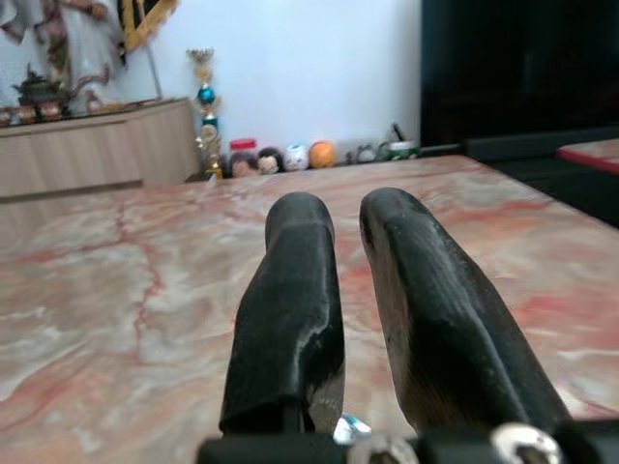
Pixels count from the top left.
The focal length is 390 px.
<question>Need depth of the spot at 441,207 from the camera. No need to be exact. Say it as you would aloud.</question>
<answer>fifty-nine centimetres</answer>
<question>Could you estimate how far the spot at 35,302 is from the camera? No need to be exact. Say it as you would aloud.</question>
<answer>forty-five centimetres</answer>
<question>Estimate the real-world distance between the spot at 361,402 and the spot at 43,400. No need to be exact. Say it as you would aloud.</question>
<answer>twenty-four centimetres</answer>
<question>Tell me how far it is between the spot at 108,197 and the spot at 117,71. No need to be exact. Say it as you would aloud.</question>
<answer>seventy-one centimetres</answer>
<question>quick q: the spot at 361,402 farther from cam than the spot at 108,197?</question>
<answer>no</answer>
